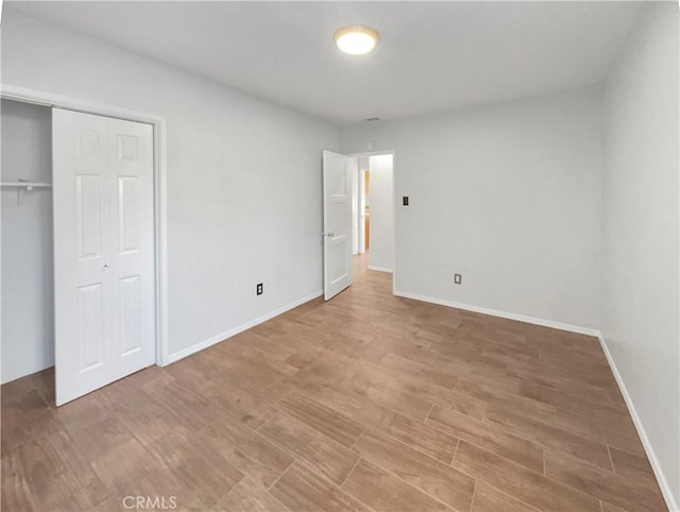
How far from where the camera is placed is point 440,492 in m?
1.48

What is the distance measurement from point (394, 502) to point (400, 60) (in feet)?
9.28

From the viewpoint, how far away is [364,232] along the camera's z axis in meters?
8.59

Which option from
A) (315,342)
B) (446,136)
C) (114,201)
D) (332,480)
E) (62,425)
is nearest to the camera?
(332,480)

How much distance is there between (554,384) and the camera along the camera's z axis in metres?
2.37

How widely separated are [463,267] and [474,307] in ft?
1.70

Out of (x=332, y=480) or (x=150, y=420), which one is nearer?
(x=332, y=480)

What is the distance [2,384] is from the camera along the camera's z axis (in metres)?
2.36

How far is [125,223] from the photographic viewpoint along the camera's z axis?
2.39 metres

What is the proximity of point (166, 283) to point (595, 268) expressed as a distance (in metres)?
4.03

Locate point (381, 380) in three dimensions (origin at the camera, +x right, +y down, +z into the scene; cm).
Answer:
(32, 96, 243)

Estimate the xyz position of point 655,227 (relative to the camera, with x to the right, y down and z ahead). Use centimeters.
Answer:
(163, -15, 164)

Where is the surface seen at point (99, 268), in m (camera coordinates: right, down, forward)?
(-1.72, 0.09, 2.26)

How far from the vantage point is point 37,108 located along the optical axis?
7.73 ft

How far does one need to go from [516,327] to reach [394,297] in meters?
1.57

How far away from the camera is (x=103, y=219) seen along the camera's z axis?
226 cm

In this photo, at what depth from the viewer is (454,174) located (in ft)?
12.9

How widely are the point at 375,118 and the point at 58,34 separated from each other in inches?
126

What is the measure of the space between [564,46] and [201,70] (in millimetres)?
2777

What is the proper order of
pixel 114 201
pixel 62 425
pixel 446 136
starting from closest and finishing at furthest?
1. pixel 62 425
2. pixel 114 201
3. pixel 446 136

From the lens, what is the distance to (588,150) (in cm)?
311

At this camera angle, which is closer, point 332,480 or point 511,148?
point 332,480
